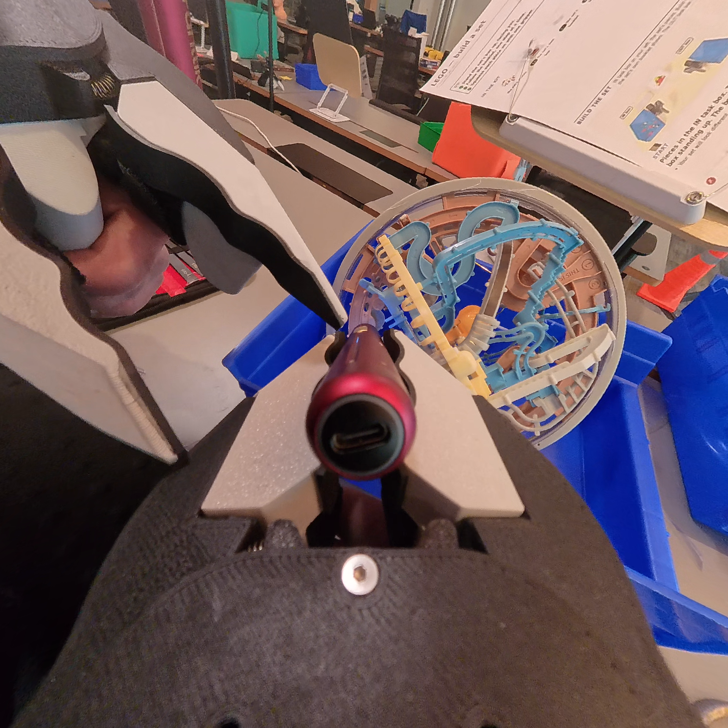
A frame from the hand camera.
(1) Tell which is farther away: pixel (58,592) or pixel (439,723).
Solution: Pixel (58,592) is further.
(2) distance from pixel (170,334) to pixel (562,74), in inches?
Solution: 19.0 inches
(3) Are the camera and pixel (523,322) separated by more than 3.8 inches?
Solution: yes
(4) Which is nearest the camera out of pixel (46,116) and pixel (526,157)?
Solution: Closer: pixel (46,116)
